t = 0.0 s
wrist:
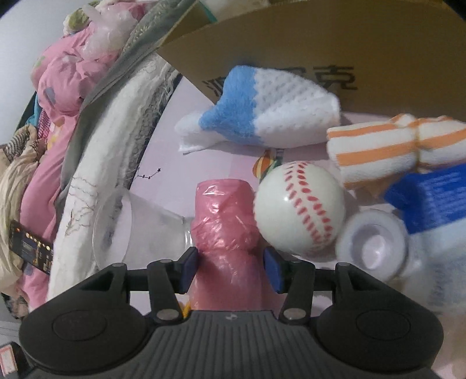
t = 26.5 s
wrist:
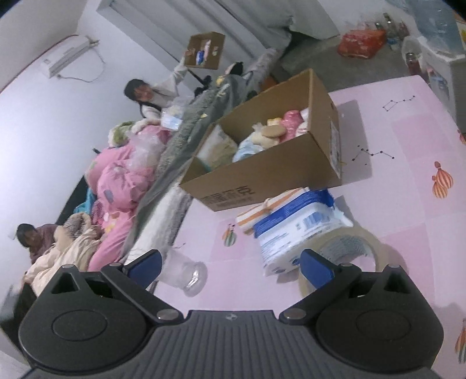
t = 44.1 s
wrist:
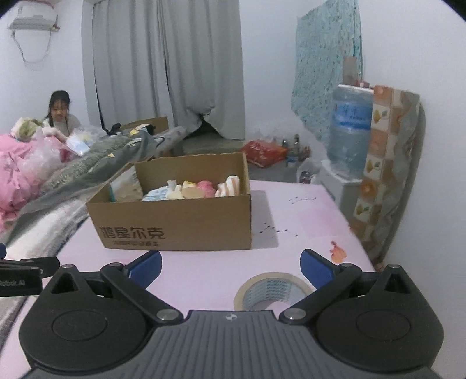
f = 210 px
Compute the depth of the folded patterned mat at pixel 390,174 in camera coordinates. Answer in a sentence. The folded patterned mat at pixel 390,174 appears at a camera distance of 661 mm.
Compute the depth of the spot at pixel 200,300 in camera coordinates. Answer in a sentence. Measured from the camera, the spot at pixel 200,300 is 299 mm away.
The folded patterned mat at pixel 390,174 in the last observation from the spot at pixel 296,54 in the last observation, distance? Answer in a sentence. Measured in 3D, the distance from the folded patterned mat at pixel 390,174 in the last observation to the spot at pixel 296,54 in the last observation is 1890 mm.
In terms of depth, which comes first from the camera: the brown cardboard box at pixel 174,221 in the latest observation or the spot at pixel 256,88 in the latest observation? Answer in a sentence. Between the brown cardboard box at pixel 174,221 in the latest observation and the spot at pixel 256,88 in the latest observation, the one closer to the camera is the brown cardboard box at pixel 174,221 in the latest observation.
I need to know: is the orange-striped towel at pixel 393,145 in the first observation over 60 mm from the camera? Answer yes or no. Yes
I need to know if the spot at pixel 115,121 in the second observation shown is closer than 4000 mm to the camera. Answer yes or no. Yes
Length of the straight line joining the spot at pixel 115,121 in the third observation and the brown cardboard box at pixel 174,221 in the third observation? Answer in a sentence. A string stretched from the spot at pixel 115,121 in the third observation to the brown cardboard box at pixel 174,221 in the third observation would measure 3096 mm.
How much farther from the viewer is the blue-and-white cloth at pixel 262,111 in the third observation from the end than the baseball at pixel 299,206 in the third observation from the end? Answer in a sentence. The blue-and-white cloth at pixel 262,111 in the third observation from the end is farther from the camera than the baseball at pixel 299,206 in the third observation from the end by 39 mm.
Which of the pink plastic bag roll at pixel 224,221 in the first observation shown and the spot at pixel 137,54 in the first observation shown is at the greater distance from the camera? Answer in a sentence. Comparing how far the pink plastic bag roll at pixel 224,221 in the first observation shown and the spot at pixel 137,54 in the first observation shown are from the camera, the farther is the spot at pixel 137,54 in the first observation shown.
